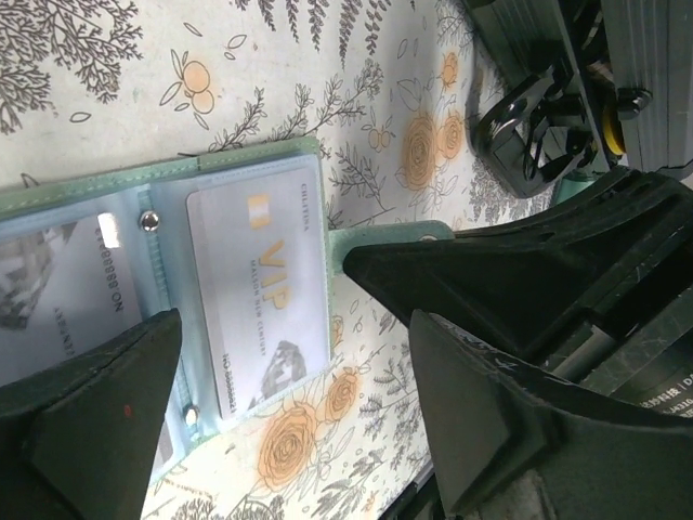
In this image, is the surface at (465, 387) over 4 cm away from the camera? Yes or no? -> Yes.
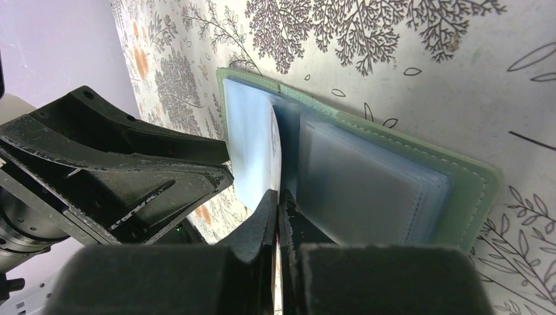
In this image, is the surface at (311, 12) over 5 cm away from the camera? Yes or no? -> Yes.
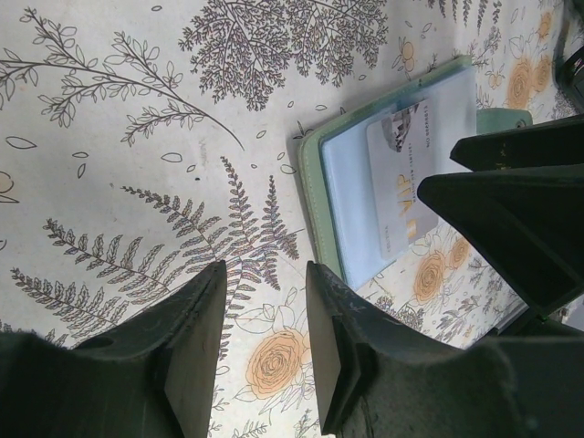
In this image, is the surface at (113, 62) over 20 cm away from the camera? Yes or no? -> No.
